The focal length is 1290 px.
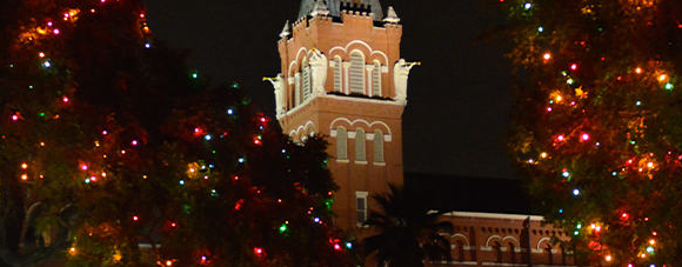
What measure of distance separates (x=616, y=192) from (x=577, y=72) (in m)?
1.82

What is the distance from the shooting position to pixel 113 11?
79.2 feet

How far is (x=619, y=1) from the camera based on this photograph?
17.5 m

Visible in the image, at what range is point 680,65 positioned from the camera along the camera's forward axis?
53.2 ft

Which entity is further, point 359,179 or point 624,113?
point 359,179

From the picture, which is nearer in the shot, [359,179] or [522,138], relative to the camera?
[522,138]

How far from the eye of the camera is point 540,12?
62.6 feet

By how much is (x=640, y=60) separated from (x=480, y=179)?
59.8 meters

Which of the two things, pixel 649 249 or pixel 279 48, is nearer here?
pixel 649 249

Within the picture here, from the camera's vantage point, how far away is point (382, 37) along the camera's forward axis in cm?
6897

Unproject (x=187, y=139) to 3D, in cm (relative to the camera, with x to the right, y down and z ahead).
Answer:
(-277, 11, 2325)

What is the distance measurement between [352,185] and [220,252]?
4434cm

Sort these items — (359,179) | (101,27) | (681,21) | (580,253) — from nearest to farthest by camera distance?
(681,21) < (580,253) < (101,27) < (359,179)

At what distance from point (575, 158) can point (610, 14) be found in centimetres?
215

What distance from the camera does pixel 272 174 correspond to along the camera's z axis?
24.7 metres

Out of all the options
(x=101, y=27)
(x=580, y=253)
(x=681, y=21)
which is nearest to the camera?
(x=681, y=21)

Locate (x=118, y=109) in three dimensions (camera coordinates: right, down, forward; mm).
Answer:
(-4011, -424, 23225)

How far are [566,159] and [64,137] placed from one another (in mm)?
8538

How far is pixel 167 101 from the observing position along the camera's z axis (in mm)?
24340

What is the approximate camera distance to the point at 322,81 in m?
67.2

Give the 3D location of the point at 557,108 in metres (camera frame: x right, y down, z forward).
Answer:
(3.20, -0.36, 18.93)

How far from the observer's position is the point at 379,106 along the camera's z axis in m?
68.4

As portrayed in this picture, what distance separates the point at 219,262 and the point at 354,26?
46218 mm
